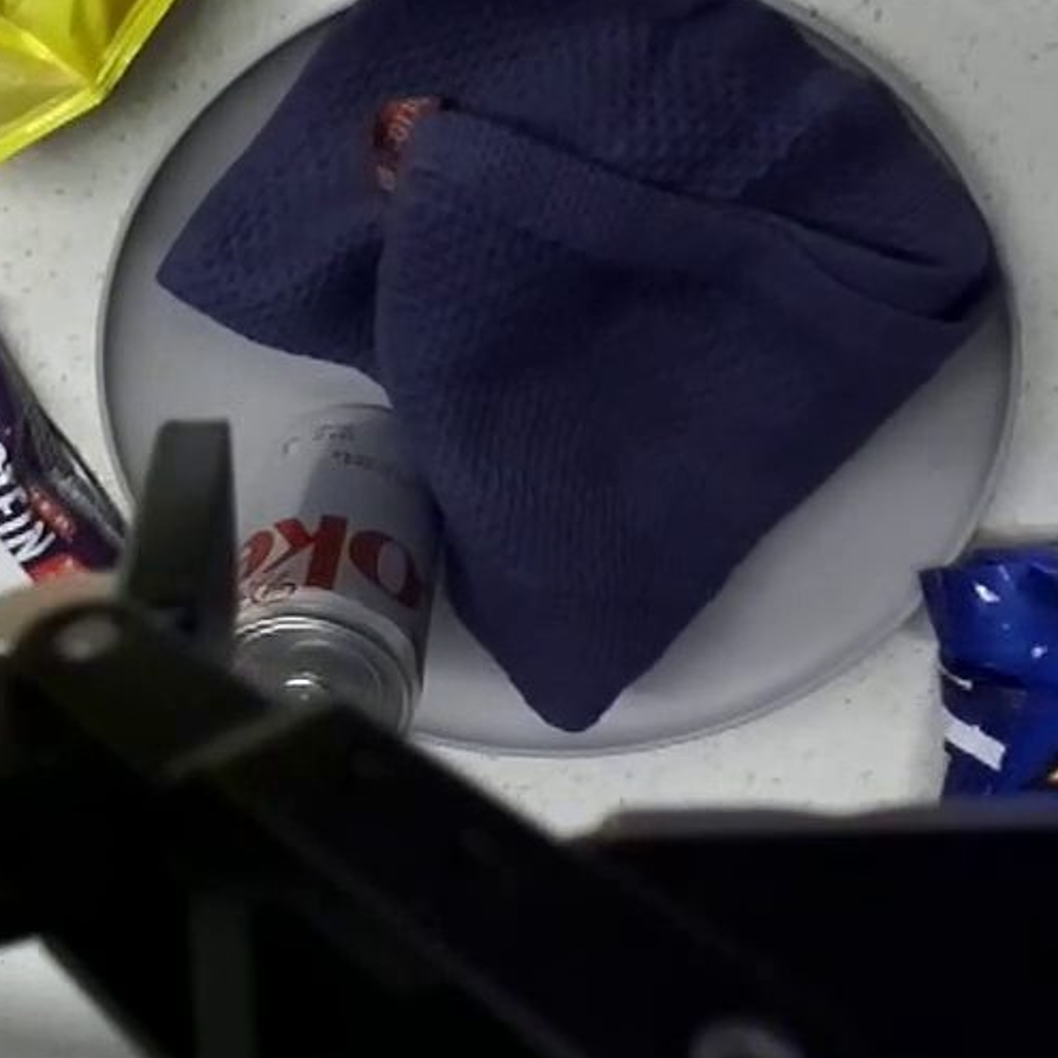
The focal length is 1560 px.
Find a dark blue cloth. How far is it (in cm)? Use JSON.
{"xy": [655, 281], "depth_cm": 41.0}
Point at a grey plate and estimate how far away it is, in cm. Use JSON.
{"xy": [817, 597], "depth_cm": 48.2}
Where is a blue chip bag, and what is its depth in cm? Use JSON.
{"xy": [1054, 719], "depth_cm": 46.1}
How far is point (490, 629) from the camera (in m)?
0.46
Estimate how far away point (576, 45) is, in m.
0.40
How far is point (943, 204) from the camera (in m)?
0.41
